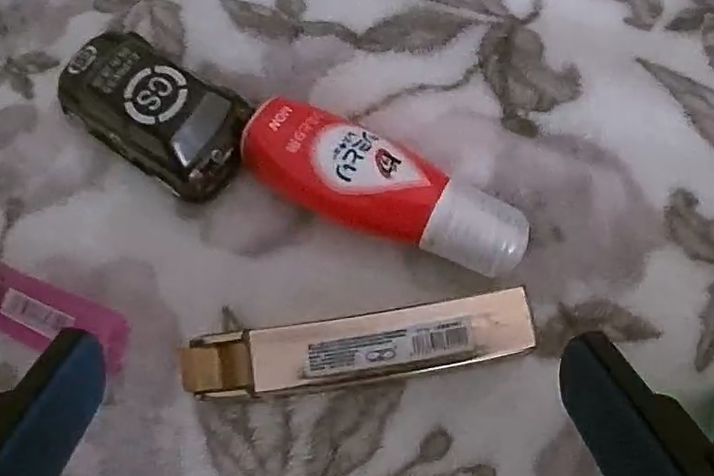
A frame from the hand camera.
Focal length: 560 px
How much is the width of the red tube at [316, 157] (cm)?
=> 2.3 cm.
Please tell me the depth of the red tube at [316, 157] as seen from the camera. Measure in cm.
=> 13.7 cm.
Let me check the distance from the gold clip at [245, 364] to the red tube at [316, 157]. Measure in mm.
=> 52 mm.
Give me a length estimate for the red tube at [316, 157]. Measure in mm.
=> 76 mm.
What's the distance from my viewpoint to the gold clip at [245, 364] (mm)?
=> 121 mm.
